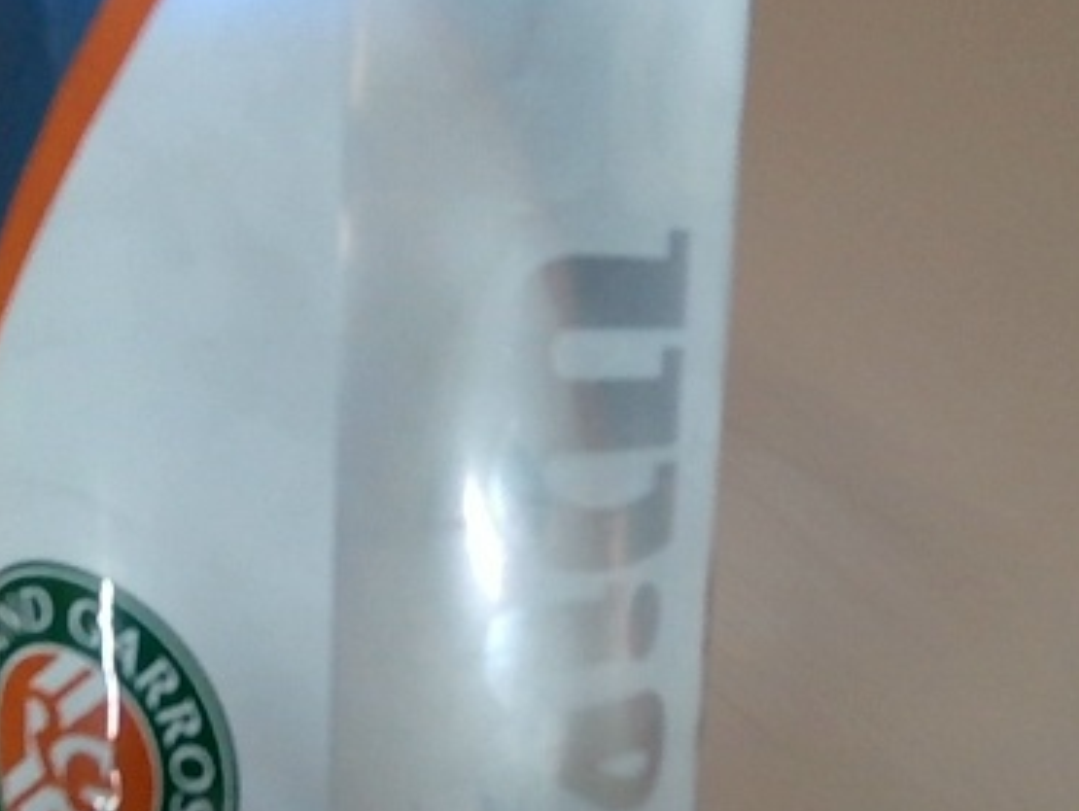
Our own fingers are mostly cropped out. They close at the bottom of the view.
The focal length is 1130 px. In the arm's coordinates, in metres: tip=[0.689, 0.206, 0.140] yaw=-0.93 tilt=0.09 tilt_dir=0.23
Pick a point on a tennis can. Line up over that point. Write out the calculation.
Tennis can: pixel (357, 360)
Where the gripper would land: (360, 602)
Gap right in the image ≈ 0.003 m
Gap up in the image ≈ 0.064 m
Image right, in the arm's axes = (cos(yaw), sin(yaw)) = (cos(-0.93), sin(-0.93)) = (0.598, -0.802)
Image up, in the arm's axes = (-sin(yaw), cos(yaw)) = (0.802, 0.598)
Move = gap right * image right + gap up * image up = 0.003 * (0.598, -0.802) + 0.064 * (0.802, 0.598) = (0.053, 0.036) m
New position = tip + move = (0.689, 0.206) + (0.053, 0.036) = (0.742, 0.242) m
Length of the move = sqrt(0.053^2 + 0.036^2) = 0.064 m
Already lined up (within 0.02 m)? 0.064 >= 0.02, so no
